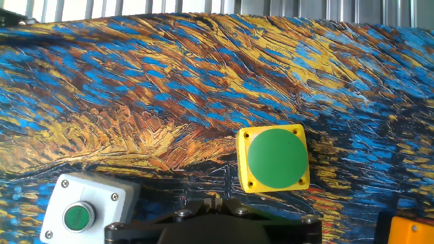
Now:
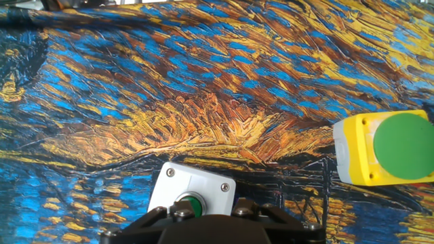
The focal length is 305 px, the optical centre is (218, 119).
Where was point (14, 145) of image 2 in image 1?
out of view
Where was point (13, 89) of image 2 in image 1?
out of view
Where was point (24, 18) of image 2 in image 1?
out of view
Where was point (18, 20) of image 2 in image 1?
out of view
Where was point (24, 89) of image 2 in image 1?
out of view
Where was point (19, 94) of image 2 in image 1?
out of view
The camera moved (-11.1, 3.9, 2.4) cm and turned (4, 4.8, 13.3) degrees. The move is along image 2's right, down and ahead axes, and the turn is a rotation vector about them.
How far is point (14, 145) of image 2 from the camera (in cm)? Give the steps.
Match in image 1: out of view, so can't triangulate
Depth ≈ 36.1 cm
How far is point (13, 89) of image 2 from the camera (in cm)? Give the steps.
Match in image 1: out of view, so can't triangulate
Depth ≈ 37.1 cm
